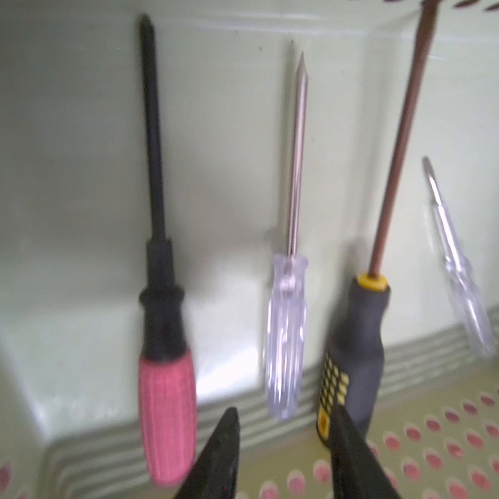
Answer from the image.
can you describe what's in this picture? four screwdrivers with different handles are lying in a light-coloured plastic bin with round holes in its side, and the dark tips of a gripper show at the bottom.
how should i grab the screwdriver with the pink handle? close the gripper around the thick pink handle and keep clear of the tip.
I need to center on the pink-handled screwdriver near column 167, row 411. Shift left or right? Use a full sentence. From the hand's current position, the pink-handled screwdriver near column 167, row 411 is to the left.
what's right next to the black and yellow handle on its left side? a clear-handled screwdriver
